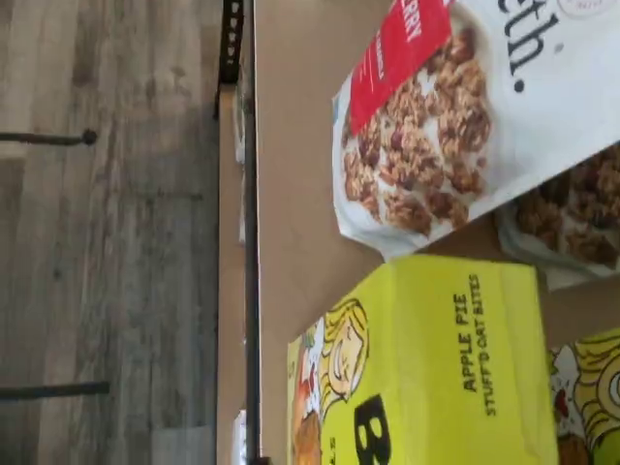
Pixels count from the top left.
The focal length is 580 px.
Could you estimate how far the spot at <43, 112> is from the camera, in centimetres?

112

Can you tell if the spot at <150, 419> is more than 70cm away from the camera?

Yes

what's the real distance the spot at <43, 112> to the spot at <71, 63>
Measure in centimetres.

13

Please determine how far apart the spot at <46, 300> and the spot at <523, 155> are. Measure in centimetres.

95

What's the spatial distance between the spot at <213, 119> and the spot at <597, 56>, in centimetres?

107

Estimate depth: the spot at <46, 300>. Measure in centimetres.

100

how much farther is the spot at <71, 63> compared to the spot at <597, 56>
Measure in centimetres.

99

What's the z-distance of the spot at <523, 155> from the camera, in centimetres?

22

